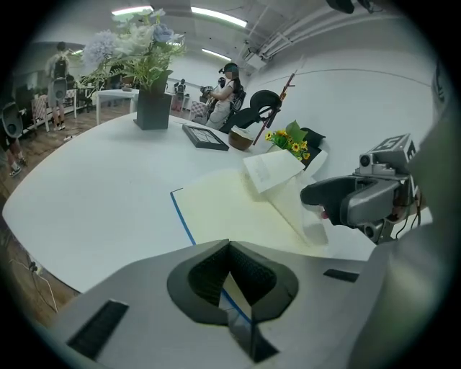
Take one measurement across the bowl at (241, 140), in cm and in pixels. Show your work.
Actual span ≈ 9.3 cm
Opposite edges: (229, 133), (252, 144)
Span in pixels = √((252 - 229)² + (144 - 133)²) = 25 px
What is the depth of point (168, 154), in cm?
19.4
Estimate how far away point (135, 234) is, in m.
0.077
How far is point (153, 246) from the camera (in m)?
0.078
